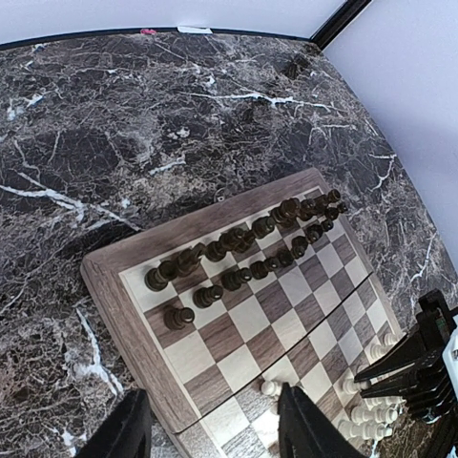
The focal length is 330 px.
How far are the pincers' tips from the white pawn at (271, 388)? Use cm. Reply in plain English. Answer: Measured from the fingertips, the white pawn at (271, 388) is 17.3 centimeters away.
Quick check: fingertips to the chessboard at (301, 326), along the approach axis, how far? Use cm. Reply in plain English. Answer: To be level with the chessboard at (301, 326), the gripper must still advance 15.7 centimeters.
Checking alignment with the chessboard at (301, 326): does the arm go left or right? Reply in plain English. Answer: Aligning the TCP with the chessboard at (301, 326) requires a shift to the right.
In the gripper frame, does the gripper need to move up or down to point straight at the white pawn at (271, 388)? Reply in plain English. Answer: In the tool frame, pointing straight at the white pawn at (271, 388) requires the gripper to move down.
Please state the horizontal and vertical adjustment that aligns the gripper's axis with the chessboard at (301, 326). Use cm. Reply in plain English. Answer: The alignment correction needed for the chessboard at (301, 326) in the gripper's own frame is 8.2 centimeters right and 10.5 centimeters down.
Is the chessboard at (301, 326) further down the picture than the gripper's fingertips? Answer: No.
